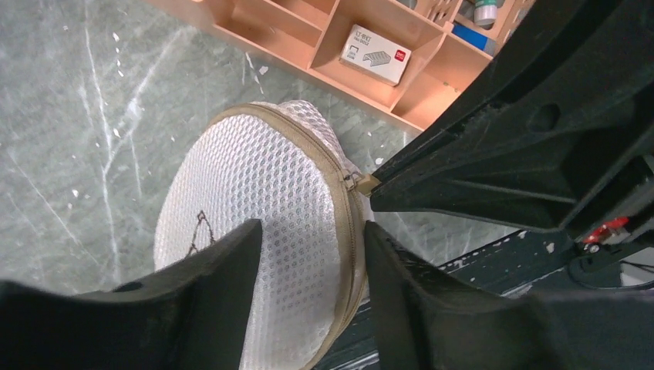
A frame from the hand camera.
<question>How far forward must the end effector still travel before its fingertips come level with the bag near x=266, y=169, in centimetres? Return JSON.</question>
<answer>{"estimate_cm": 2.6}</answer>
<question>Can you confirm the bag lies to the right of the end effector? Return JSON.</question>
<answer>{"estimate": false}</answer>
